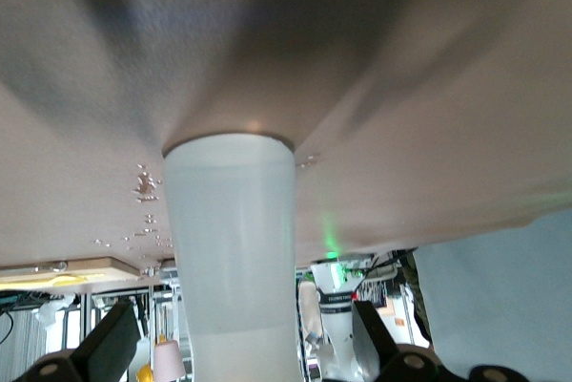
Q: how much sideways and how much vertical for the gripper to target the bottle at pixel (234, 256)
In inches, please. Use signs: + is right and down.
A: -0.2, -0.7
Q: What forward advance puts the fingertips level with the bottle at pixel (234, 256), in inches?
A: 0.4
